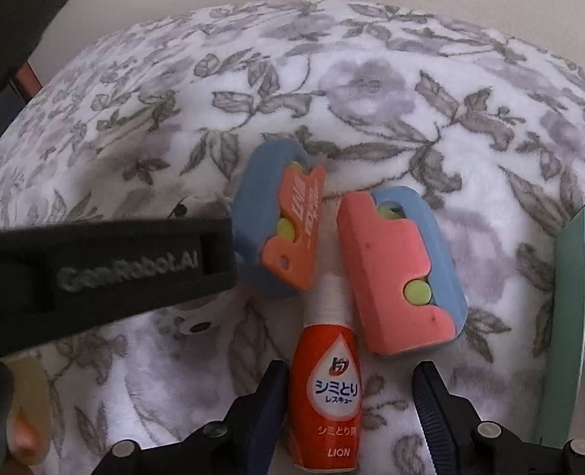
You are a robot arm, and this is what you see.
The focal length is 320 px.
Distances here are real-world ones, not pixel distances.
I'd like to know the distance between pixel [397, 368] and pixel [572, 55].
36.4 centimetres
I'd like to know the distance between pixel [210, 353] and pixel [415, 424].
9.1 centimetres
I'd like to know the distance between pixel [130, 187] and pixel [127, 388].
13.0 centimetres
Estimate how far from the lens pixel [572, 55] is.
20.3 centimetres
